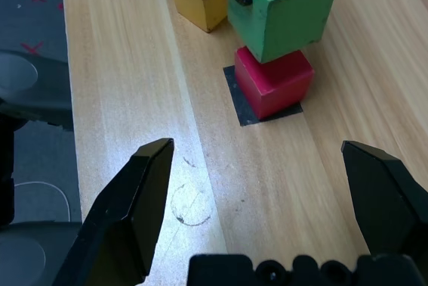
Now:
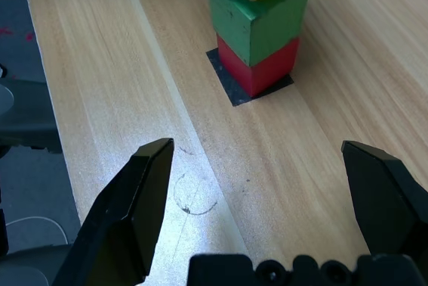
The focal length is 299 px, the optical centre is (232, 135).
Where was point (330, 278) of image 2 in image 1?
on the gripper
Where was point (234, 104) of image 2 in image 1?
[241, 124]
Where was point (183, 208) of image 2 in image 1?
[177, 217]
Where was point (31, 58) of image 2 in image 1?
[59, 28]
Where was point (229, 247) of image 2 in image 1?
hidden
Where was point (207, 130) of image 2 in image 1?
[212, 145]
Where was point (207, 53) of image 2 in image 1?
[224, 69]
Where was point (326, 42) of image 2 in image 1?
[341, 75]
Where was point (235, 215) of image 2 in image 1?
[225, 232]
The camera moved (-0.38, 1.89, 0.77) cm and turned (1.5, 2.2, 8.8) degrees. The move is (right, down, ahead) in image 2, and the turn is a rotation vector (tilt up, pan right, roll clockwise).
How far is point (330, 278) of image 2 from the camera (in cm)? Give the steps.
In image 1: it moves with the camera, so can't triangulate
Depth ≈ 6.2 cm
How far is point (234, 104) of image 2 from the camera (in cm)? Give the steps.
In image 1: (241, 124)
Lens distortion: small
Without the rotation = (241, 124) rotated by (-1.5, -2.2, -8.8) degrees = (228, 131)
Shift in y = 131 − 104 = 27 px
Pixels from centre = 131 − 135 = -4 px
Depth = (focal length × move down − pixels from centre × move ahead) ÷ shift = (299 × 1.89 − (-4) × 0.77) ÷ 27 = (565.11 − (-3.08)) ÷ 27 = 568.19 ÷ 27 = 21.0 cm
